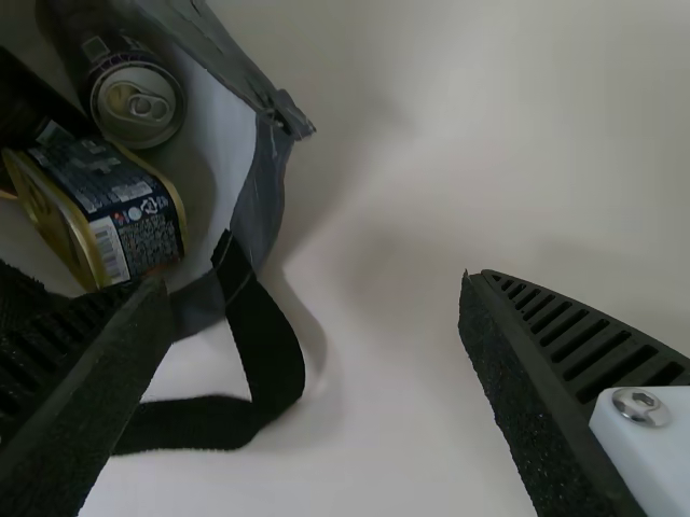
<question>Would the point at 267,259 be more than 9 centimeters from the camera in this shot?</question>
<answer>yes</answer>
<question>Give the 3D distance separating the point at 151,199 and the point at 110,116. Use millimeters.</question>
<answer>80 millimeters</answer>
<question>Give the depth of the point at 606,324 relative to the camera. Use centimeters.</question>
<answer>8.5 centimeters</answer>
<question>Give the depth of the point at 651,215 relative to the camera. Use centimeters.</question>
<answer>15.8 centimeters</answer>
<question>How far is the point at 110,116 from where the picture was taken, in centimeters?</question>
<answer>24.2 centimeters</answer>
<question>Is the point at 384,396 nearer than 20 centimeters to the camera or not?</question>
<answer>yes</answer>
